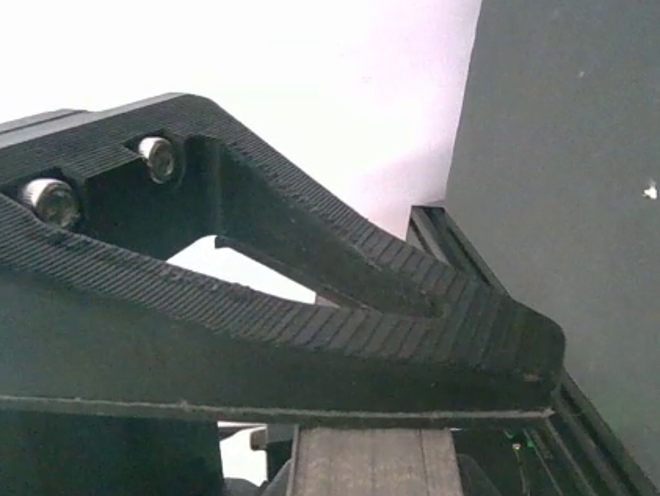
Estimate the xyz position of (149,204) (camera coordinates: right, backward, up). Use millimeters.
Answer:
(-28, -99, 7)

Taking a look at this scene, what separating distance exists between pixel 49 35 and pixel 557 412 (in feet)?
1.566

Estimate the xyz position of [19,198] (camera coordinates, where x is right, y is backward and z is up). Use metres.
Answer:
(-0.040, -0.081, 0.006)

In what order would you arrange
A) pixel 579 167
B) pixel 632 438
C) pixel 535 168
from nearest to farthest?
1. pixel 632 438
2. pixel 579 167
3. pixel 535 168

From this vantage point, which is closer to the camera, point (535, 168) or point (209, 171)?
point (209, 171)

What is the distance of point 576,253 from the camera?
32.0cm

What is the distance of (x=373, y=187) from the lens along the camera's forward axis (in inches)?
23.63

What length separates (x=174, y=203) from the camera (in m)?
0.103

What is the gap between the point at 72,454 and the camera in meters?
0.099

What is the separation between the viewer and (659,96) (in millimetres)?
259

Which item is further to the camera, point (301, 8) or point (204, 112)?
point (301, 8)

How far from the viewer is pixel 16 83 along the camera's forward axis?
1.750 feet

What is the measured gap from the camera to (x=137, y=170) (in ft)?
0.316

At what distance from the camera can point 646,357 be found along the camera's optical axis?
0.855ft

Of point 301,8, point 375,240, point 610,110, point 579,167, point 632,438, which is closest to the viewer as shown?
point 375,240

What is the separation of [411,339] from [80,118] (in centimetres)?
6.5

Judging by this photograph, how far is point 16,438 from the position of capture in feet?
0.295

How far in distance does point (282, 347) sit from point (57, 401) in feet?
0.090

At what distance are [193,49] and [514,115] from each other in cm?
27.9

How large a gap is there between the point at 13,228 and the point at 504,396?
0.195 ft

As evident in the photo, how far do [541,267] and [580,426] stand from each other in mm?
96

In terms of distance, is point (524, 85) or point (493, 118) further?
point (493, 118)

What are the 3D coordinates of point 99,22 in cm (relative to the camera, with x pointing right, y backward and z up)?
(-18.6, -51.2, 18.2)
